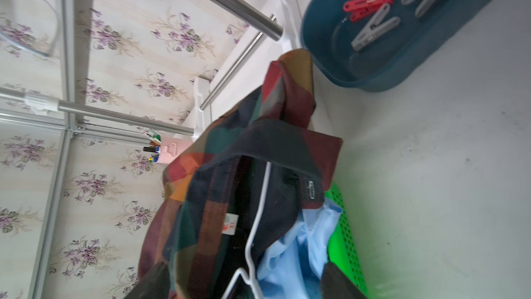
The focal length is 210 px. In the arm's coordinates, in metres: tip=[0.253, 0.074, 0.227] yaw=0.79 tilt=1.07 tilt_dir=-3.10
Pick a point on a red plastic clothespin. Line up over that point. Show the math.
Red plastic clothespin: at (363, 6)
Spot straight below the gripper: (411, 231)
Offset right in the picture ~ -0.018 m
Offset up in the picture ~ 0.267 m
Picture right, in the arm's axes = (cos(yaw), sin(yaw)) = (cos(0.79), sin(0.79)) = (0.704, 0.710)
Picture up, in the arm's axes = (-sin(yaw), cos(yaw)) = (-0.710, 0.704)
Move = offset right * picture right + offset up * picture up = -0.018 * (0.704, 0.710) + 0.267 * (-0.710, 0.704) = (-0.202, 0.175) m
Goal = tip + move = (0.253, 0.074) + (-0.202, 0.175) = (0.051, 0.249) m
Length of the move = sqrt((-0.202)**2 + 0.175**2) = 0.267 m
Already lined up (within 0.02 m)? 0.267 >= 0.02, so no
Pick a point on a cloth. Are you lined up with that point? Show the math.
Cloth: at (295, 258)
Spot straight below the gripper: (411, 231)
Offset right in the picture ~ -0.074 m
Offset up in the picture ~ -0.027 m
Picture right, in the arm's axes = (cos(yaw), sin(yaw)) = (cos(0.79), sin(0.79)) = (0.704, 0.710)
Picture up, in the arm's axes = (-sin(yaw), cos(yaw)) = (-0.710, 0.704)
Move = offset right * picture right + offset up * picture up = -0.074 * (0.704, 0.710) + (-0.027) * (-0.710, 0.704) = (-0.033, -0.072) m
Goal = tip + move = (0.253, 0.074) + (-0.033, -0.072) = (0.220, 0.002) m
Length of the move = sqrt((-0.033)**2 + (-0.072)**2) = 0.079 m
Lined up (within 0.02 m)? 0.079 >= 0.02, so no
